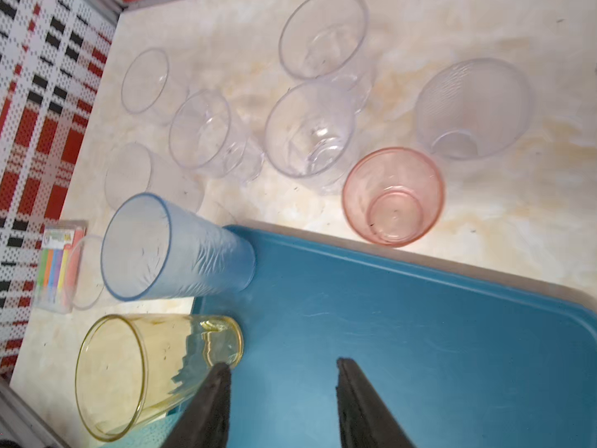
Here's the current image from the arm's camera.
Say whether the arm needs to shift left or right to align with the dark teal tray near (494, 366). right
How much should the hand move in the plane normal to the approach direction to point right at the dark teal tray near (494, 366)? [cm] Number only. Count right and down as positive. [17.6, 11.1]
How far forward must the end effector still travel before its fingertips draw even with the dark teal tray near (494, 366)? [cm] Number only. 9.6
